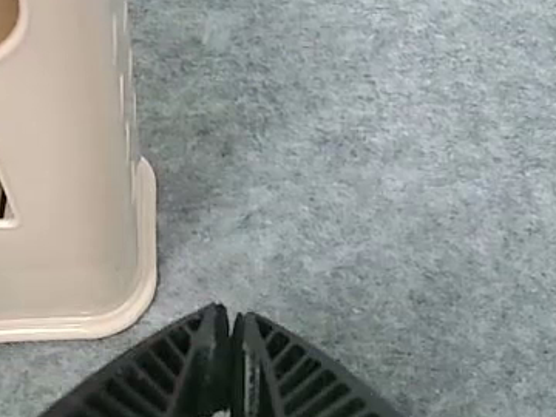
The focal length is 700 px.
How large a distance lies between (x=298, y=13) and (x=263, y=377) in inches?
7.17

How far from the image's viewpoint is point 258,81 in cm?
24.7

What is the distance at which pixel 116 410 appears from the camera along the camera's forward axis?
3.90 inches

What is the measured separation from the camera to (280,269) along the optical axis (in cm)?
20.7

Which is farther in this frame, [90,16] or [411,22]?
[411,22]

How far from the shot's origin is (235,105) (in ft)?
0.789

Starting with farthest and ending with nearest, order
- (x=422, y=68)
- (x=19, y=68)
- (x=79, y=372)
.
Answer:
(x=422, y=68) > (x=79, y=372) > (x=19, y=68)

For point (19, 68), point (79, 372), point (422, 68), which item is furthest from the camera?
point (422, 68)

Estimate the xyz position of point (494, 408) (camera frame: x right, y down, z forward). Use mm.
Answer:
(57, 52, 186)

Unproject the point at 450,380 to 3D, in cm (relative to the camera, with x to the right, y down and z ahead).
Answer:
(4.6, 4.6, 19.0)

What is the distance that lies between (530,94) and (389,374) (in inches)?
4.55

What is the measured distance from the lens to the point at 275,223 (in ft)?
0.706

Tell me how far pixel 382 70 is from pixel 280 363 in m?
0.157

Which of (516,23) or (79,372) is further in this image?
(516,23)

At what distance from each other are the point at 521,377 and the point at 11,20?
153 millimetres

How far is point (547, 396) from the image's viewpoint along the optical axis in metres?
0.188

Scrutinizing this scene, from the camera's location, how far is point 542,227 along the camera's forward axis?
21.6cm

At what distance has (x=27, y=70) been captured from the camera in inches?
4.71

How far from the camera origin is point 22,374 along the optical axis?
0.613ft

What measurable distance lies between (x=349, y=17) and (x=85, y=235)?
0.149 metres

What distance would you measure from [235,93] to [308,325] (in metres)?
0.089

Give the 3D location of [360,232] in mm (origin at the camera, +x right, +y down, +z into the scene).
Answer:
(25, 7, 214)

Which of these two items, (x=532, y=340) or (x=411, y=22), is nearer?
(x=532, y=340)
